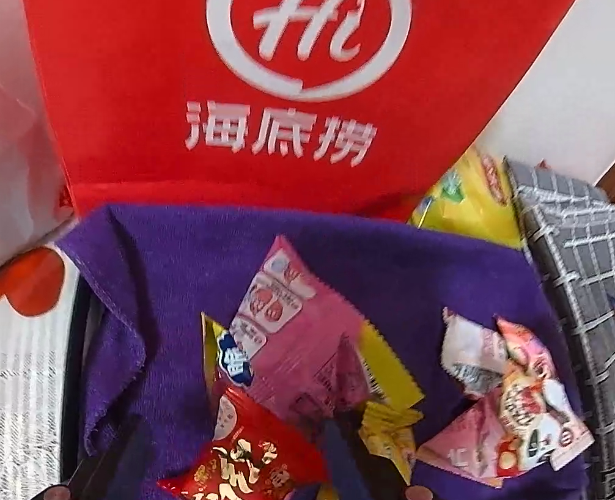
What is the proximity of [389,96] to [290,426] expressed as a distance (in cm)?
15.8

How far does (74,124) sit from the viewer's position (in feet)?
0.479

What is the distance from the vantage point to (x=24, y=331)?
0.167 metres

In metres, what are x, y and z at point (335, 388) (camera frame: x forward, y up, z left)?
(0.147, -0.056, -0.013)

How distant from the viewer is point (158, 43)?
12.9cm

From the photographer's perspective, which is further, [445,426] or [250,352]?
[445,426]

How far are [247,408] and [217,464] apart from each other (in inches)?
1.06

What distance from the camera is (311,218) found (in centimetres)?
22.9

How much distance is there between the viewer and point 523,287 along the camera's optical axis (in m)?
0.277

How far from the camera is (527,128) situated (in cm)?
37.3

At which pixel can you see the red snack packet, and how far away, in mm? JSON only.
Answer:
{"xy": [244, 473], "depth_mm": 128}

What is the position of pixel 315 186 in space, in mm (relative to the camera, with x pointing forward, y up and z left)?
(217, 37, -5)

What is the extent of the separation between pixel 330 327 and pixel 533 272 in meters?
0.227

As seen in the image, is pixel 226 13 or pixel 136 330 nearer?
pixel 226 13

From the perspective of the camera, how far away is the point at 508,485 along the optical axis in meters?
0.201

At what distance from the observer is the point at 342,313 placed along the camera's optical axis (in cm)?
16.7

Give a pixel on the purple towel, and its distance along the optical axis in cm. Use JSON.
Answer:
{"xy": [170, 268], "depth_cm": 20.9}

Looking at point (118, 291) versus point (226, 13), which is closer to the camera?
point (226, 13)

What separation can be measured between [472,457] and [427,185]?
166mm
